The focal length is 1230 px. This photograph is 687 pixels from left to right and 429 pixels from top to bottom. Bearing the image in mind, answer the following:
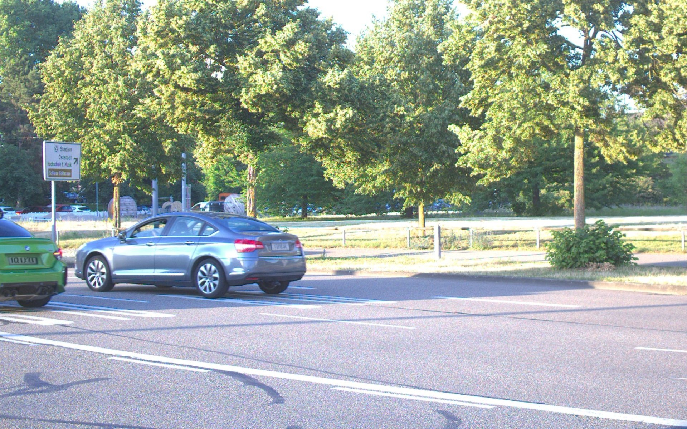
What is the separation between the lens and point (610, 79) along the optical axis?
83.4 ft

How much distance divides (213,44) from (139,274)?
1160 cm

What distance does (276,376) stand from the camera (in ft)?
36.1

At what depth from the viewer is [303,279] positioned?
20.4 m

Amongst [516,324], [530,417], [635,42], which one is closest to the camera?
[530,417]

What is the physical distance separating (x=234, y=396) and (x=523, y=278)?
16.0 m

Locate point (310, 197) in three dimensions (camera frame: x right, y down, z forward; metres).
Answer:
(-2.00, -0.83, 78.66)

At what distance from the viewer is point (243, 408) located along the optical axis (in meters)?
9.23

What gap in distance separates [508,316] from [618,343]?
11.9ft

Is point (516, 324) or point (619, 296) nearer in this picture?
point (516, 324)

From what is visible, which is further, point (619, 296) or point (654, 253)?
point (654, 253)

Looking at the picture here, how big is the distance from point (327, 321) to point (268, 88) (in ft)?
51.2

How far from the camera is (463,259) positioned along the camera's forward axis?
105 ft

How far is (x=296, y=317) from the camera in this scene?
17140 mm

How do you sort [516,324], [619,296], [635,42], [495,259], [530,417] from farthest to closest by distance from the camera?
[495,259], [635,42], [619,296], [516,324], [530,417]

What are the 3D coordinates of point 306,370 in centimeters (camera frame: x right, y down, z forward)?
(-32, 148, 1137)

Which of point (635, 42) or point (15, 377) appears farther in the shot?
point (635, 42)

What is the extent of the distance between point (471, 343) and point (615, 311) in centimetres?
532

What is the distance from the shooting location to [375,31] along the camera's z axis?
39.2 m

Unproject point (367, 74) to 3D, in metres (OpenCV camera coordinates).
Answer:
(0.84, -4.27, 38.84)

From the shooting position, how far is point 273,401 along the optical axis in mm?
9576

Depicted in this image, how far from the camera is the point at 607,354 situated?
1291 centimetres

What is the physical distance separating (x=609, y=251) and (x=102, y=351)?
16092mm
